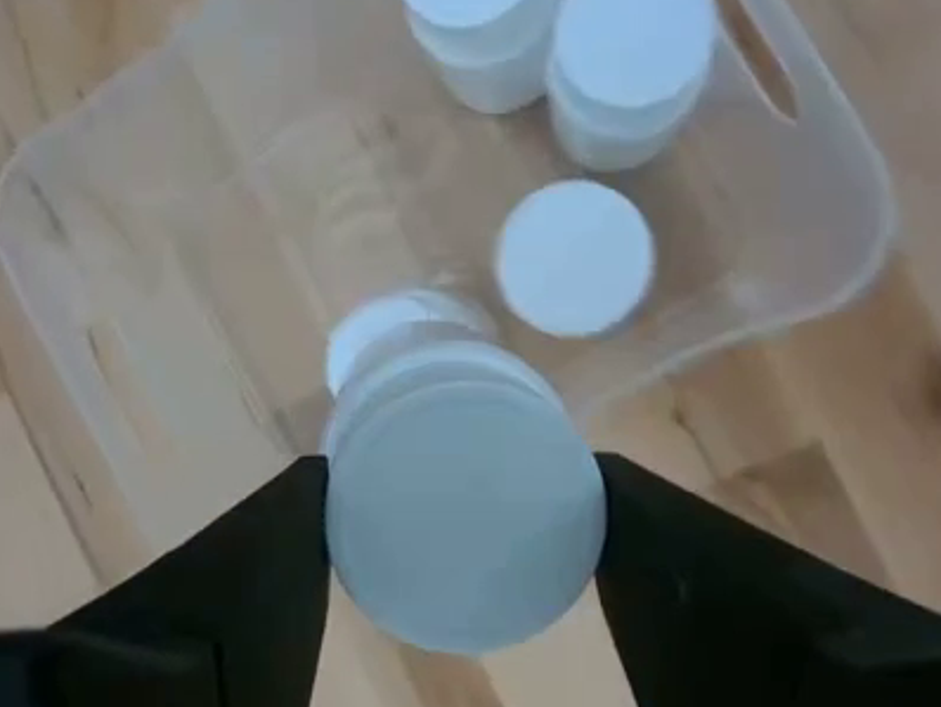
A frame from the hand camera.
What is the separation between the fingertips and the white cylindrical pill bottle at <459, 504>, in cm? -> 1.6 centimetres.
